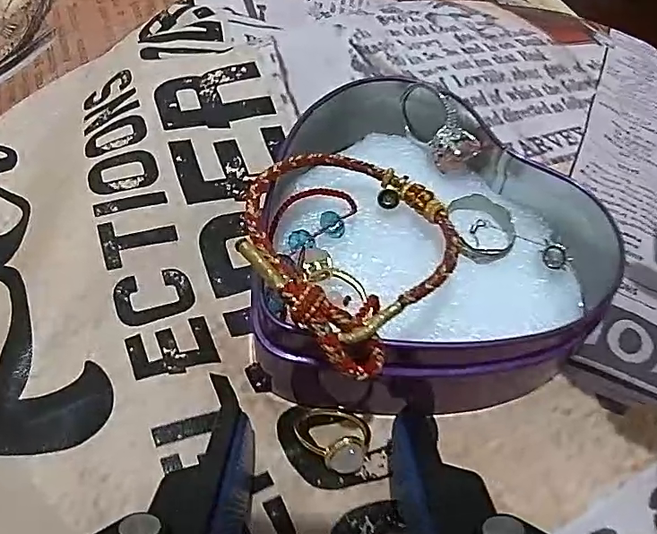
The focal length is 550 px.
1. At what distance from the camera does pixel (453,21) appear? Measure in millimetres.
252 mm
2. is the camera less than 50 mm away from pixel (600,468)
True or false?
False
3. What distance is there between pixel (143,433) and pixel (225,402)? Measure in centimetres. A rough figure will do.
2 cm
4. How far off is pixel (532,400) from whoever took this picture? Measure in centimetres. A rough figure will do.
14 cm
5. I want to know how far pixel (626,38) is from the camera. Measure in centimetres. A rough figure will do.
28 cm
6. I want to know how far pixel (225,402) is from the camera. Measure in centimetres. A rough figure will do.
13 cm
